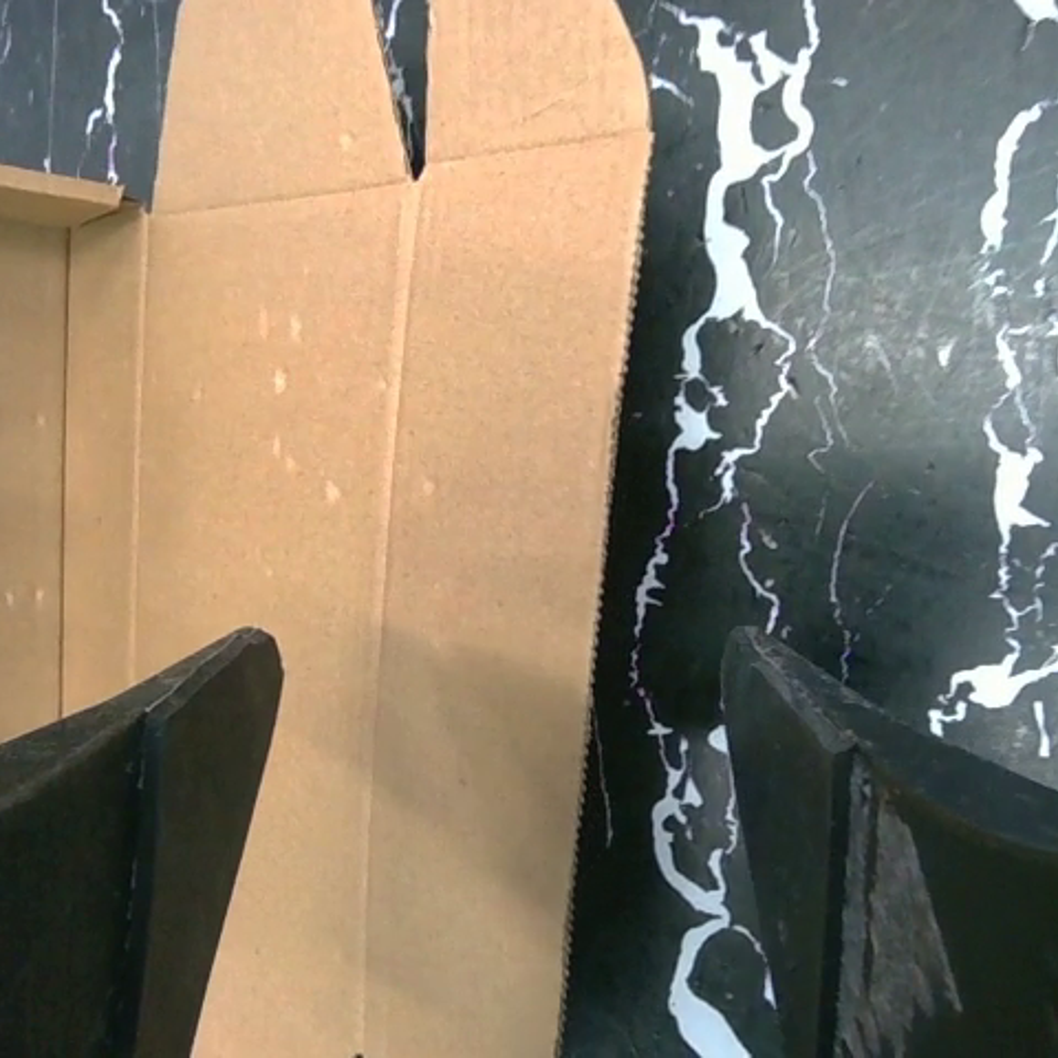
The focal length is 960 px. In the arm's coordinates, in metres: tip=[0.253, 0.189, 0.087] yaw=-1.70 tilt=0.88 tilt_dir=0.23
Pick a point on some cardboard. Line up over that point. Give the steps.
Cardboard: at (124, 430)
Going straight down, the gripper lands at: (543, 631)
Offset right in the picture ≈ -0.135 m
Offset up in the picture ≈ 0.040 m
Picture right, in the arm's axes = (cos(yaw), sin(yaw)) = (cos(-1.70), sin(-1.70)) = (-0.129, -0.992)
Picture up, in the arm's axes = (-sin(yaw), cos(yaw)) = (0.992, -0.129)
Move = offset right * picture right + offset up * picture up = -0.135 * (-0.129, -0.992) + 0.040 * (0.992, -0.129) = (0.057, 0.129) m
Goal = tip + move = (0.253, 0.189) + (0.057, 0.129) = (0.310, 0.318) m
Distance to move = sqrt(0.057^2 + 0.129^2) = 0.141 m
Lined up before moving (within 0.02 m)? 0.141 >= 0.02, so no
